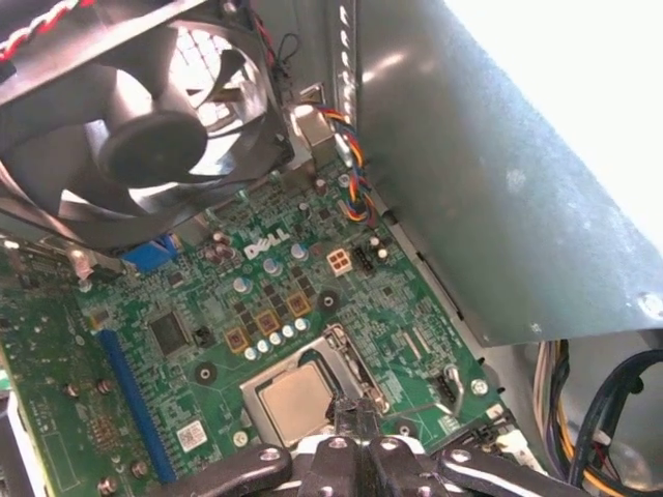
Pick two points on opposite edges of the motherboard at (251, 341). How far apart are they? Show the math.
Real size ≈ 18.9 cm
Endpoints: (21, 407), (431, 290)
Size in the image = sqrt((431 - 21)^2 + (407 - 290)^2) = 426 px
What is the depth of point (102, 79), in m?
0.118
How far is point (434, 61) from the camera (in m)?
0.119
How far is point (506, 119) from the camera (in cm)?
10.4
